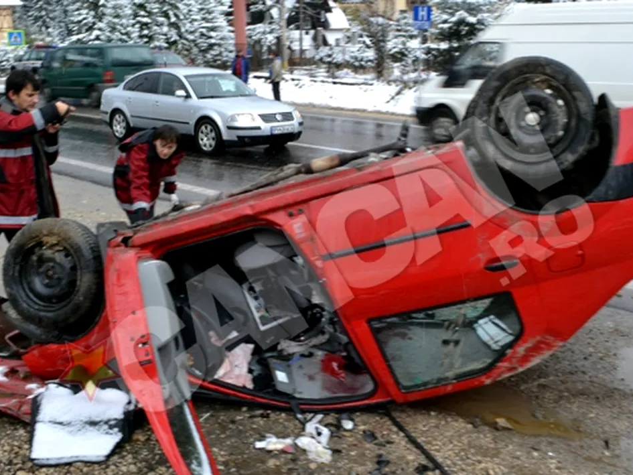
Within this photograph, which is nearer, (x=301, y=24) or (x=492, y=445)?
(x=492, y=445)

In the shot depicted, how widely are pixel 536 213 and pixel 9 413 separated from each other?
2537 millimetres

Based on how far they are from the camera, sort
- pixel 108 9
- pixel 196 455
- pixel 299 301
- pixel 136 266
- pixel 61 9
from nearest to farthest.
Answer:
1. pixel 196 455
2. pixel 136 266
3. pixel 299 301
4. pixel 108 9
5. pixel 61 9

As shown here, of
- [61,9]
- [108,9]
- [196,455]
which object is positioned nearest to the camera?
[196,455]

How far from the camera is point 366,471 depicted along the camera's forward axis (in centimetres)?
305

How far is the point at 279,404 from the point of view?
346 centimetres

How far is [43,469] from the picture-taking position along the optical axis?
3.10 m

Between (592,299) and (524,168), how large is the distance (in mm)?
628

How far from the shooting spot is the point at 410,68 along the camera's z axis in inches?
863

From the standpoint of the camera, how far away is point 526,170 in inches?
118

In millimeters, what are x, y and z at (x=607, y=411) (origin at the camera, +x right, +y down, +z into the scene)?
(1416, 845, 3554)

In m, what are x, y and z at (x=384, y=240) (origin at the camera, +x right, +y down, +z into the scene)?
(0.28, 0.01, 3.05)

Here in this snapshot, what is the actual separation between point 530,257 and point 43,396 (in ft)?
7.36

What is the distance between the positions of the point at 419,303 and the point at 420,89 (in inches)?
400

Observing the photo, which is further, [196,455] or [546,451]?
[546,451]

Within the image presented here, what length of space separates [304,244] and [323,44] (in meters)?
34.8

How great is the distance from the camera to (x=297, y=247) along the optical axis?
309 cm

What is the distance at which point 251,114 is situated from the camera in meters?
12.0

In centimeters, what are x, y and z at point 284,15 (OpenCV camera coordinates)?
(-122, -843, 2781)

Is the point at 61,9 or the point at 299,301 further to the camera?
the point at 61,9

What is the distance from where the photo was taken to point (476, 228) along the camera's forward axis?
9.81 ft

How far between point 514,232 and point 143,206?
286 cm

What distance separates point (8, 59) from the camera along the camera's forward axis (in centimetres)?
3734
